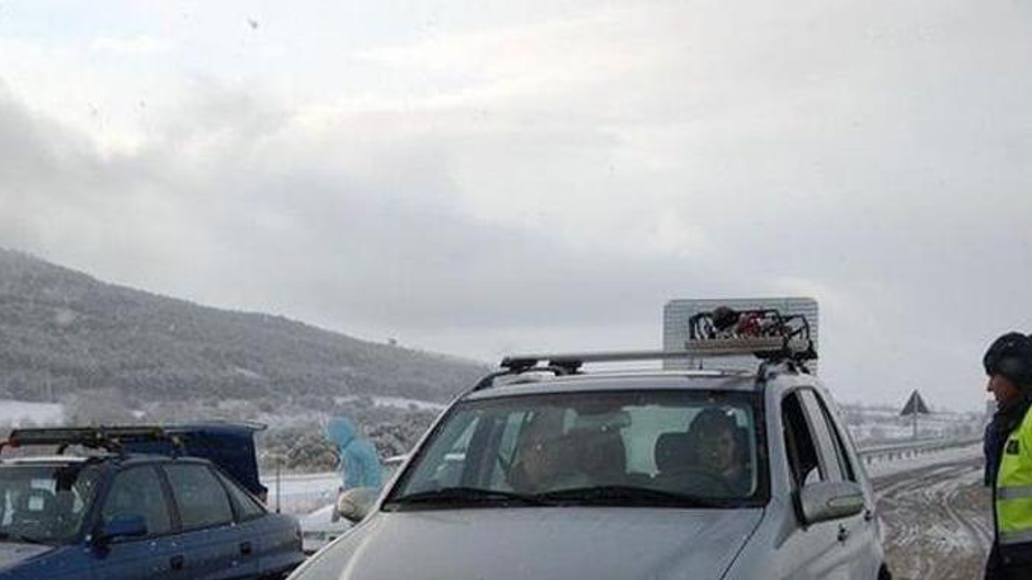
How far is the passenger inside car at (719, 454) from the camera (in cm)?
616.0
